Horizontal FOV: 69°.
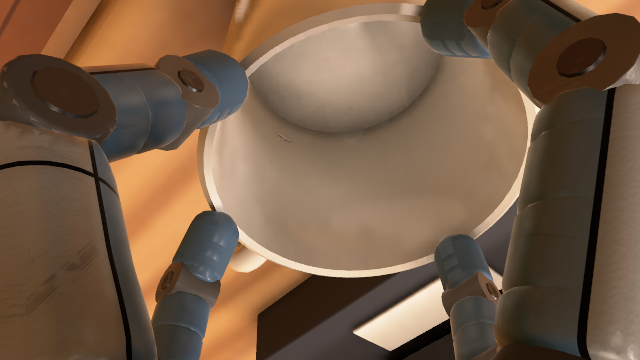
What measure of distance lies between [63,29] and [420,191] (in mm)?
202

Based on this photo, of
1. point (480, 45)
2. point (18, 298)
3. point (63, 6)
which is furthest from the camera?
point (63, 6)

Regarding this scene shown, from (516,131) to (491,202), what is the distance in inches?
1.02

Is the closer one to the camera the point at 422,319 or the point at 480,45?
the point at 480,45

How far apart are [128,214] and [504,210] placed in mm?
234

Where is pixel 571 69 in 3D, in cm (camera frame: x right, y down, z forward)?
(3.3, -1.4, 6.0)

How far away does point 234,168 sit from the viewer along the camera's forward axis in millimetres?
161

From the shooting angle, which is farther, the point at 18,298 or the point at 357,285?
the point at 357,285

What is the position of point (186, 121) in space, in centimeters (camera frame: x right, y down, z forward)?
(-2.5, -1.1, 8.8)

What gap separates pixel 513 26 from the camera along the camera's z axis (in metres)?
0.075

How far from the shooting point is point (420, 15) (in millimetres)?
106

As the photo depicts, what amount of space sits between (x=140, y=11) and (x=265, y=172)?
0.105 metres

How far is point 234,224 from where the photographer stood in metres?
0.142

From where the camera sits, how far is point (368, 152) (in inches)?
8.49

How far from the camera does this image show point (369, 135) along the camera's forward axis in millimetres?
224

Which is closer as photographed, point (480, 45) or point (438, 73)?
point (480, 45)

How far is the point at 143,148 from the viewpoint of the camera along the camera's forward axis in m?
0.080

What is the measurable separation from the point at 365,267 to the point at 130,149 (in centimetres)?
11.1

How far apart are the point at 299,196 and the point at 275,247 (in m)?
0.033

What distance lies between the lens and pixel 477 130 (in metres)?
0.169

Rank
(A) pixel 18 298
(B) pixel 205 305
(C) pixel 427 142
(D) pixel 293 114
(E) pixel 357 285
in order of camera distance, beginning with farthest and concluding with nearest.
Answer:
1. (E) pixel 357 285
2. (D) pixel 293 114
3. (C) pixel 427 142
4. (B) pixel 205 305
5. (A) pixel 18 298

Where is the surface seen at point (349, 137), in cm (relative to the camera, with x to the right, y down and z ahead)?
(1.4, -2.1, 22.6)

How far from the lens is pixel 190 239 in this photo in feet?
0.446
